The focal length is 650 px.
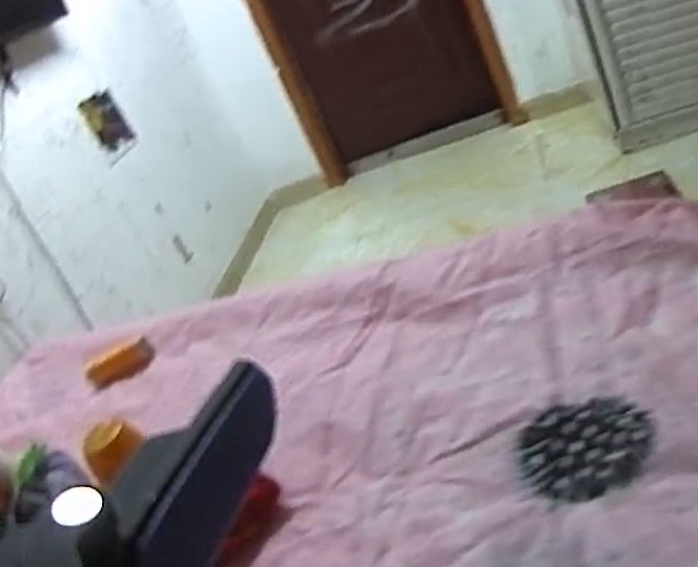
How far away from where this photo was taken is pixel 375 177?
8.901 ft

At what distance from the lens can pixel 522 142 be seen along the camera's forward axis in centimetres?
237.1

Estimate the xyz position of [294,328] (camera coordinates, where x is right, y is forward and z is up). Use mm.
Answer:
(-33, 386, -27)

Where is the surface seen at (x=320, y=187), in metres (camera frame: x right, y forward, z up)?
(-0.133, 2.875, 0.423)

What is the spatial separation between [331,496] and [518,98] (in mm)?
2496

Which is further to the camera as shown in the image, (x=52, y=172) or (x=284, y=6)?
(x=284, y=6)

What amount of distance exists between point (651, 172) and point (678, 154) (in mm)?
122

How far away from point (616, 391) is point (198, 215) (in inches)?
87.29

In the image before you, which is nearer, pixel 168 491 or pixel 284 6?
pixel 168 491

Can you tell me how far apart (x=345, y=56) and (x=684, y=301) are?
2545mm

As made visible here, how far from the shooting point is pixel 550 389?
0.825 ft

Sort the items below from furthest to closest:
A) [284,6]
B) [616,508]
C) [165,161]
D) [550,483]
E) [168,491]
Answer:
[284,6] > [165,161] > [550,483] > [616,508] > [168,491]

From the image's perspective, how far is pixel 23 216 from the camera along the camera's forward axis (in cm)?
151.3

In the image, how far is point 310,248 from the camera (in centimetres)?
243.8

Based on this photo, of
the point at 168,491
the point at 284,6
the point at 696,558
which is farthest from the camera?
the point at 284,6

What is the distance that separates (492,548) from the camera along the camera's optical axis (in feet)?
0.67

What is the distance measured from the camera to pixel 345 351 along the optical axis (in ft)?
1.13

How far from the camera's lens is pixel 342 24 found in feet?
8.32

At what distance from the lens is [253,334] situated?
40.5cm

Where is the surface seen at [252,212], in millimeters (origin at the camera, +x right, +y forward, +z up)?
(-412, 2717, 290)

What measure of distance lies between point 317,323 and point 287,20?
244.9 centimetres

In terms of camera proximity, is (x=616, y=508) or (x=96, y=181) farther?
(x=96, y=181)

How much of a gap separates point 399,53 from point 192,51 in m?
0.89
